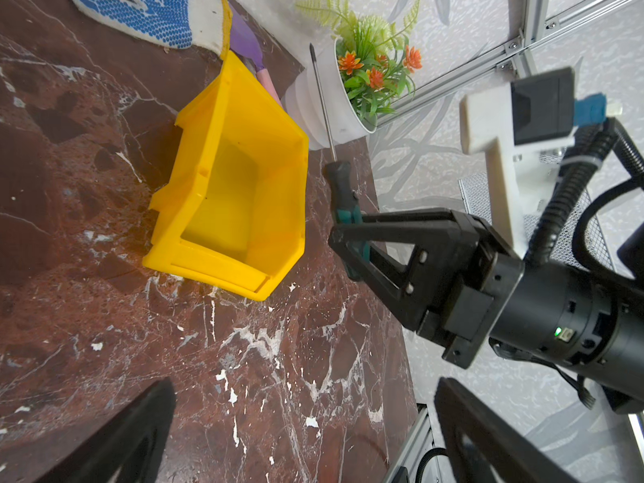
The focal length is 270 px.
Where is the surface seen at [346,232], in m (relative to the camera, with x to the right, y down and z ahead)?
(0.017, -0.006, 0.198)

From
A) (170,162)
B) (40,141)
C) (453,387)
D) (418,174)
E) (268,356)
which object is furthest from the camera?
(418,174)

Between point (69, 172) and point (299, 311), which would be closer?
point (69, 172)

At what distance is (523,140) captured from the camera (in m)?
0.151

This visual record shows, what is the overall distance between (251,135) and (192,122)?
7.6cm

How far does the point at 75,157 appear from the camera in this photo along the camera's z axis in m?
0.184

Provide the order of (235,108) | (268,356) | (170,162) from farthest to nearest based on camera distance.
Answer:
(268,356), (235,108), (170,162)

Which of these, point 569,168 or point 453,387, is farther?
point 569,168

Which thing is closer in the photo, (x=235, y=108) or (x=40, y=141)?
(x=40, y=141)

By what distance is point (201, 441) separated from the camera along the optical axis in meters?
0.220

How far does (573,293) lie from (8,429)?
0.317m

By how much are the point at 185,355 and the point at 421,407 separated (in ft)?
2.108

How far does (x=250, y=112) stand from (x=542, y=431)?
2.656 ft

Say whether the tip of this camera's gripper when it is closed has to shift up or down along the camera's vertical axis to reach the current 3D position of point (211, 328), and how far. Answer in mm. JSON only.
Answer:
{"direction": "down", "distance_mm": 27}

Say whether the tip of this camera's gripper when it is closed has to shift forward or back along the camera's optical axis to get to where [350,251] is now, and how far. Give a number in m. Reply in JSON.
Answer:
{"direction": "forward", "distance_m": 0.108}

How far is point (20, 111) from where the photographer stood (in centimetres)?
16.3

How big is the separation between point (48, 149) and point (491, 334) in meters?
0.312

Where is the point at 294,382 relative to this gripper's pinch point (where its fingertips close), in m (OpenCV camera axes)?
(-0.028, 0.111, 0.233)

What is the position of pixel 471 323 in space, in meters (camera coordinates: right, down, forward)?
(0.083, 0.043, 0.158)

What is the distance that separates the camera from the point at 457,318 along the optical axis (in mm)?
160

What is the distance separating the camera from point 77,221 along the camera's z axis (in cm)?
17.7

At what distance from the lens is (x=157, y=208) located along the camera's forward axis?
218 mm

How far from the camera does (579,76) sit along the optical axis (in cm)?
58.9

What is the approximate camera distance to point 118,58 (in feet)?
0.735

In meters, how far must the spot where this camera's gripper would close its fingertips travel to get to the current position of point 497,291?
0.116

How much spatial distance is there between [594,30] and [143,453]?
90.2 cm

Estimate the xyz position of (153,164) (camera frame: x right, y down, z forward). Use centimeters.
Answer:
(-15.2, -6.5, 23.2)
